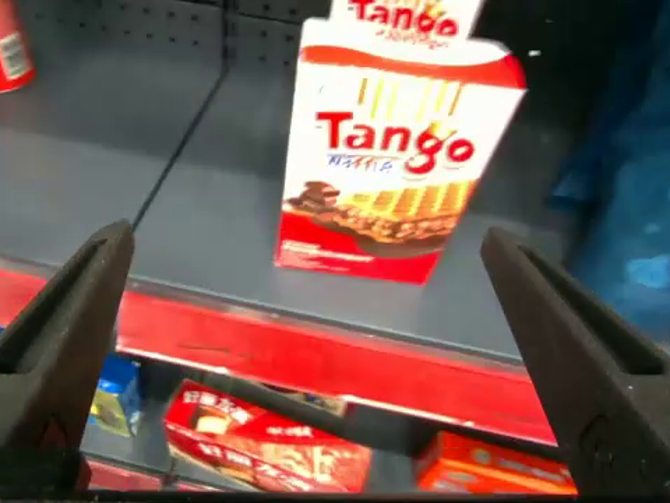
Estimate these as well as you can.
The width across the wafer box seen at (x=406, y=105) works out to 10 cm.
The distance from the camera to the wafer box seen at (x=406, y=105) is 21 cm.
